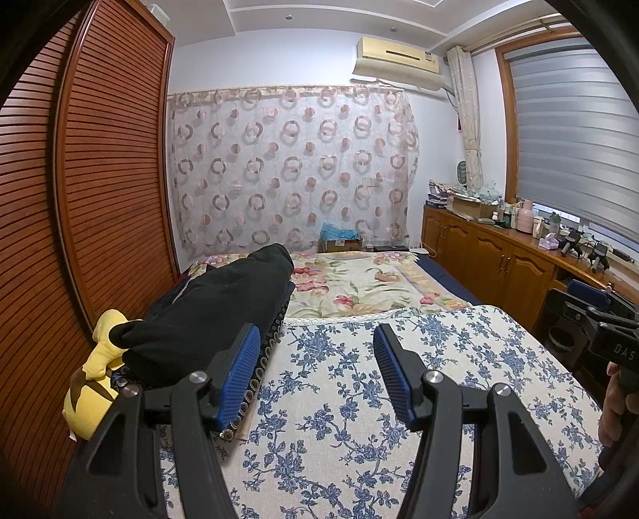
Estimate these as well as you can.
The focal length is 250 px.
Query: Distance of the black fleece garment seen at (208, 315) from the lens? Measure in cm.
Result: Roughly 24.8 centimetres.
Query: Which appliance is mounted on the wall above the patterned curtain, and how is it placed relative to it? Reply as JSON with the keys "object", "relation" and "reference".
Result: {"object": "air conditioner", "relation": "above", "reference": "patterned curtain"}
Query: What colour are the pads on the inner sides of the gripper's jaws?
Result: Blue
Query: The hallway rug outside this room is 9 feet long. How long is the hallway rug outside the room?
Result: 9 feet
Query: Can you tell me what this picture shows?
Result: A wide-angle view of a bedroom with a bed under floral covers, a slatted wooden wardrobe, a long wooden cabinet by a window, and black gripper jaws in the foreground.
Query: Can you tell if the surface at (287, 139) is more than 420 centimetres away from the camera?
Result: No.
